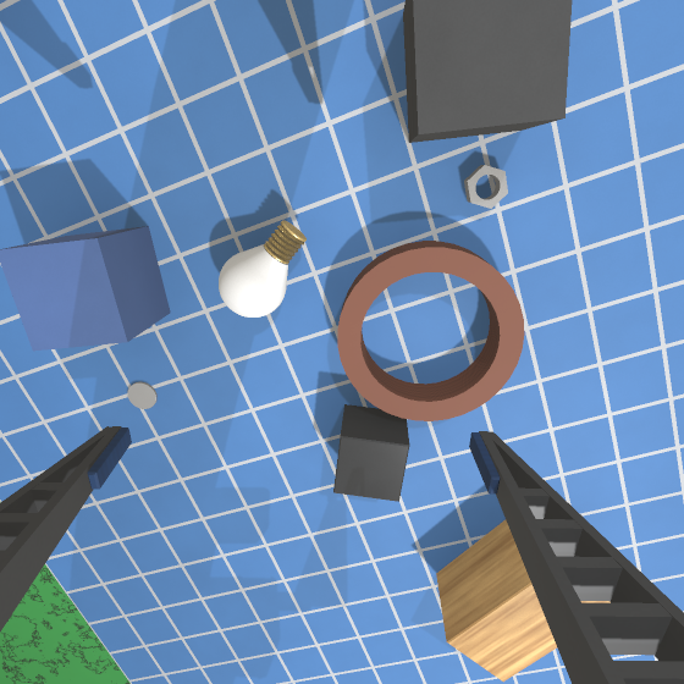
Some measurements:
Is the nut near <498, 188> less than 33 centimeters away from where the picture was taken? Answer: Yep.
Tell me the distance between the camera and pixel <10, 213>. Use centimeters. Answer: From the viewpoint of this photo, pixel <10, 213> is 27.0 centimeters away.
Determine whether the bulb near <260, 274> is positioned farther from the camera than the cube near <484, 65>. Answer: Yep.
What is the distance between the camera and the block near <86, 287> in centimeters? Answer: From the lens, the block near <86, 287> is about 22.7 centimeters away.
How far away does the coin near <142, 395> sit from the point where this was shot in centimeters? Answer: Seen from the camera, the coin near <142, 395> lies at a depth of 30.4 centimeters.
